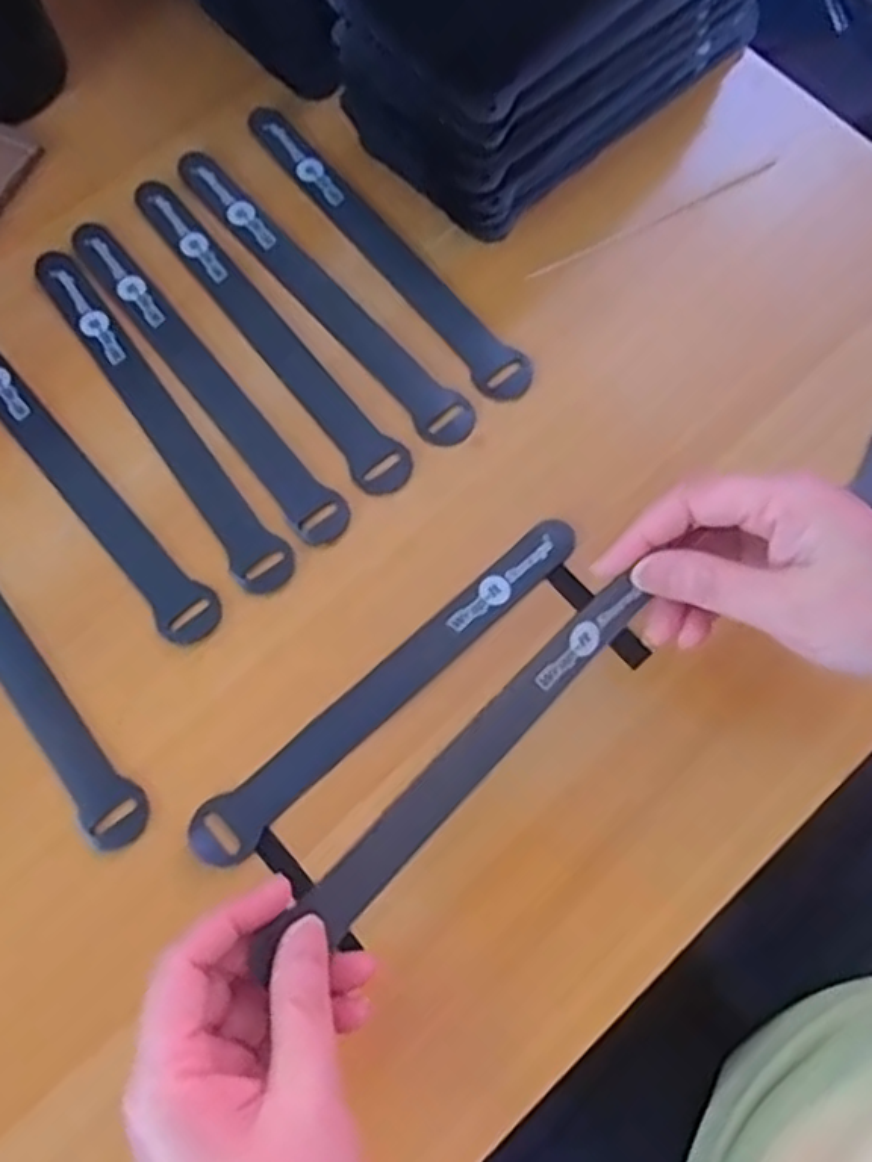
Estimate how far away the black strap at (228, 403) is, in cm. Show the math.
Endpoints: (74, 233), (338, 537)
Real span: about 18.1 cm
Span in pixels = sqrt((338 - 74)^2 + (537 - 233)^2) = 403 px
Focal length: about 890 px
Distance = focal length * real span / span in pixels = 890 * 18.1 / 403 = 40.0 cm
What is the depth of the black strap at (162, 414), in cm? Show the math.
Endpoints: (37, 263), (279, 585)
Real span: about 18.0 cm
Span in pixels = sqrt((279 - 37)^2 + (585 - 263)^2) = 403 px
Distance = focal length * real span / span in pixels = 890 * 18.0 / 403 = 39.8 cm
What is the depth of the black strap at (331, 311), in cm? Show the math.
Endpoints: (183, 157), (465, 438)
Real span: about 18.4 cm
Span in pixels = sqrt((465 - 183)^2 + (438 - 157)^2) = 398 px
Distance = focal length * real span / span in pixels = 890 * 18.4 / 398 = 41.1 cm
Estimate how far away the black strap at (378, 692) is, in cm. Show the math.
Endpoints: (198, 855), (559, 521)
Real span: about 20.3 cm
Span in pixels = sqrt((559 - 198)^2 + (855 - 521)^2) = 492 px
Distance = focal length * real span / span in pixels = 890 * 20.3 / 492 = 36.7 cm
